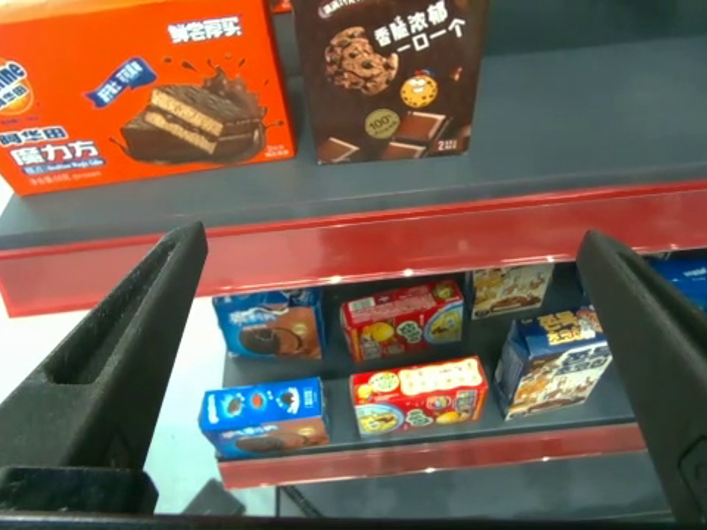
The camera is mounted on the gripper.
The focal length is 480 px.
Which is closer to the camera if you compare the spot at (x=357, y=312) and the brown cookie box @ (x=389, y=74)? Comparing the spot at (x=357, y=312) with the brown cookie box @ (x=389, y=74), the nearer to the camera is the brown cookie box @ (x=389, y=74).
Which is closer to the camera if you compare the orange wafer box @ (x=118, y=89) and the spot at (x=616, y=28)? Comparing the orange wafer box @ (x=118, y=89) with the spot at (x=616, y=28), the nearer to the camera is the orange wafer box @ (x=118, y=89).
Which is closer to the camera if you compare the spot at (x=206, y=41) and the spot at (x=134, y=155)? Comparing the spot at (x=206, y=41) with the spot at (x=134, y=155), the nearer to the camera is the spot at (x=206, y=41).
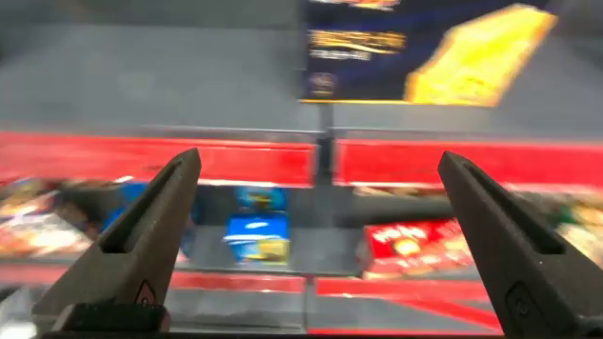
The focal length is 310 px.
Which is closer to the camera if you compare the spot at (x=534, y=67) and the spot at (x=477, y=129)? Comparing the spot at (x=534, y=67) with the spot at (x=477, y=129), the nearer to the camera is the spot at (x=477, y=129).
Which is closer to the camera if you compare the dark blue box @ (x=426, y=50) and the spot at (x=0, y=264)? Comparing the dark blue box @ (x=426, y=50) with the spot at (x=0, y=264), the nearer to the camera is the dark blue box @ (x=426, y=50).
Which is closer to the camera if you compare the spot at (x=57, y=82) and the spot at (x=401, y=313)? Comparing the spot at (x=57, y=82) with the spot at (x=401, y=313), the nearer to the camera is the spot at (x=57, y=82).
